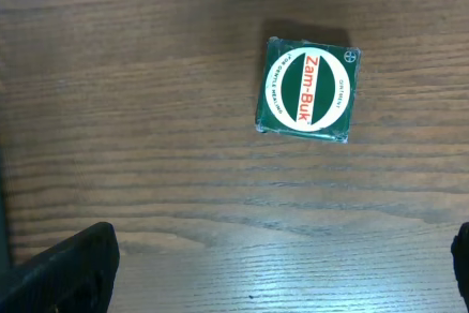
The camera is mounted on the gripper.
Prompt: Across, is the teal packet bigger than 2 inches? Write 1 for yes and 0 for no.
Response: 1

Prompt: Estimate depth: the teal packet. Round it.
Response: about 9 inches

